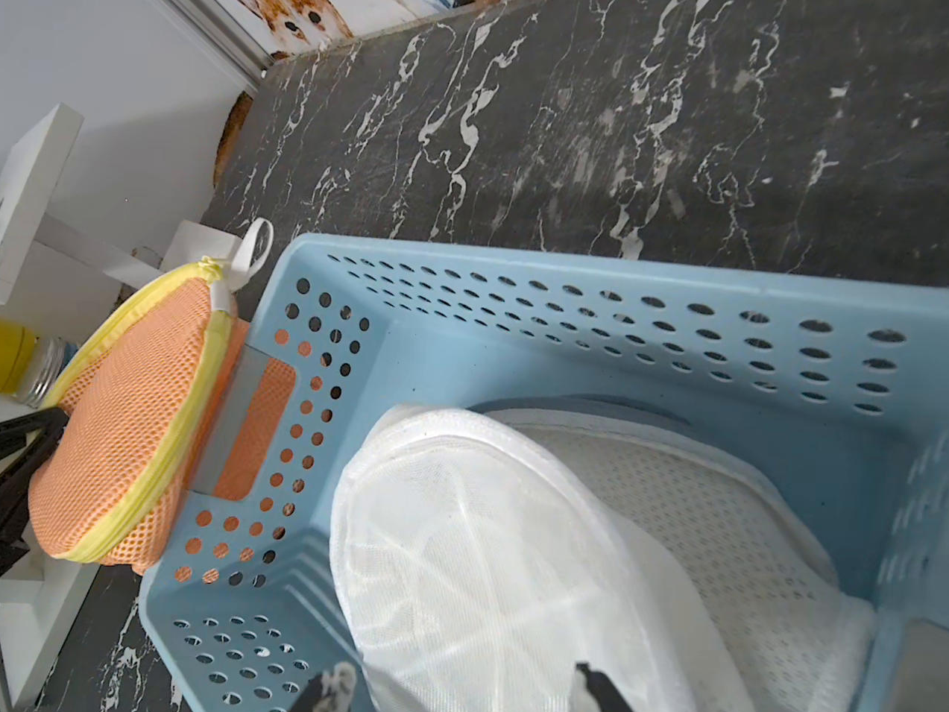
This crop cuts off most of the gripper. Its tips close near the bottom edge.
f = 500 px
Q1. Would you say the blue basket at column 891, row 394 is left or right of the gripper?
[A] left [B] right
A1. B

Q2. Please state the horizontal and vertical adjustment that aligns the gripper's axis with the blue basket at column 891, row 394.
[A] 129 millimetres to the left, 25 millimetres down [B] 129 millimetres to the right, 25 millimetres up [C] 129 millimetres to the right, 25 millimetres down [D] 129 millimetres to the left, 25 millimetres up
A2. B

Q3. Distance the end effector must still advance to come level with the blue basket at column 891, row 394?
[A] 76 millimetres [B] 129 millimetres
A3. A

